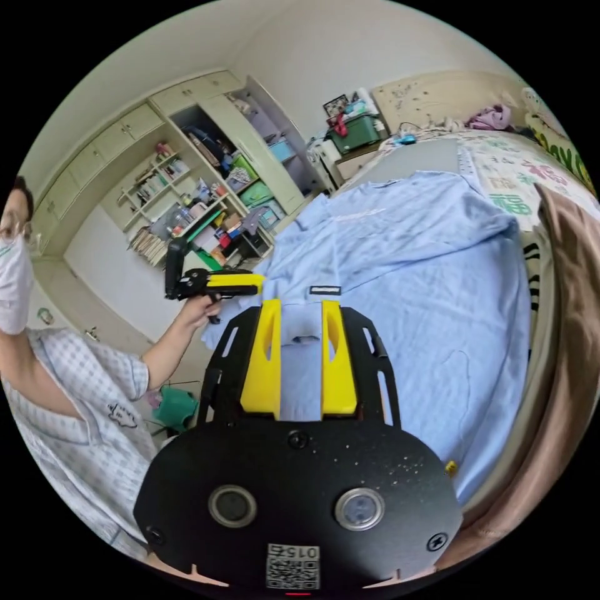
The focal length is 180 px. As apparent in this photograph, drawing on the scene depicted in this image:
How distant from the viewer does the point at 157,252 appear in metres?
2.21

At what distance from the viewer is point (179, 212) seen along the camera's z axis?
2.31 metres

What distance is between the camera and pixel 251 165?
2613mm

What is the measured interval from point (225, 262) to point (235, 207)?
108.7cm

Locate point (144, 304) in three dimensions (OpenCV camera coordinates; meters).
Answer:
(-3.224, -0.021, 2.878)

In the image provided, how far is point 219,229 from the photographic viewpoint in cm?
311.0

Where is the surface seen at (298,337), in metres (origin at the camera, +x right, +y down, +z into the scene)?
(0.001, 0.057, 0.314)

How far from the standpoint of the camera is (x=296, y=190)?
10.924 ft

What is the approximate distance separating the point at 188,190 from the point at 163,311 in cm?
258.7

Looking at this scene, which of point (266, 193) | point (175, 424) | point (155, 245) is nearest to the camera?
point (175, 424)

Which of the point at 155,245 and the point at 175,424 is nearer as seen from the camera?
the point at 175,424

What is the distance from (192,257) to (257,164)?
211.7 cm

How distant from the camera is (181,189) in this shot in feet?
8.74

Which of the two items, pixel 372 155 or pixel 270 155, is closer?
pixel 372 155

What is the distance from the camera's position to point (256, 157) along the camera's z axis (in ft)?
8.56

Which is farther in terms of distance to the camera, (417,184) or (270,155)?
(270,155)

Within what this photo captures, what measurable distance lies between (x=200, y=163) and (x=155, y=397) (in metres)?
3.56

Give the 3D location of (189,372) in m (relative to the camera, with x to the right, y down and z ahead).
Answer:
(-1.549, 0.961, 2.142)

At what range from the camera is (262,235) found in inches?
120.35

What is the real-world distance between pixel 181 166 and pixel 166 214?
1091 millimetres

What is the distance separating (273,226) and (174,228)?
188.8cm

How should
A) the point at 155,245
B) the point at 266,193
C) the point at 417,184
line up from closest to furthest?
the point at 417,184, the point at 155,245, the point at 266,193

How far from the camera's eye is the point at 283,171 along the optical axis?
9.911ft
